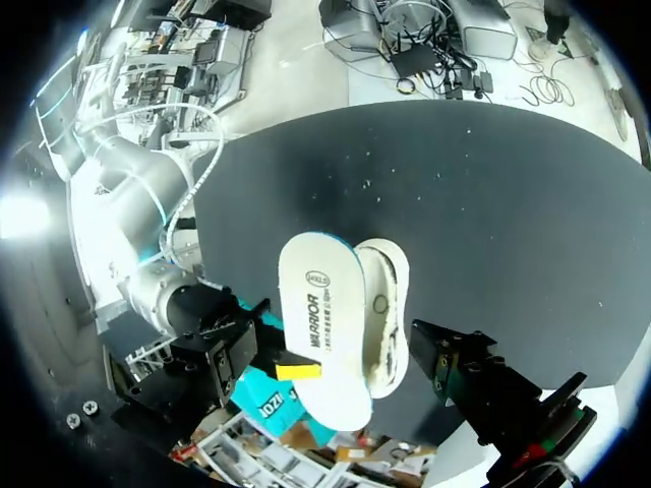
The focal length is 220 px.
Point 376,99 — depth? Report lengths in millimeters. 755
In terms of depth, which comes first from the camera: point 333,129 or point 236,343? point 236,343
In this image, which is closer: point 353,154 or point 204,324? point 204,324
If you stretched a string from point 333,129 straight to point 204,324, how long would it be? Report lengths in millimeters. 275
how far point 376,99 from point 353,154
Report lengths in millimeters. 755
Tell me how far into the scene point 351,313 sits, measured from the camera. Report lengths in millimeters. 137
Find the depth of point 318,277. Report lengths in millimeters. 138
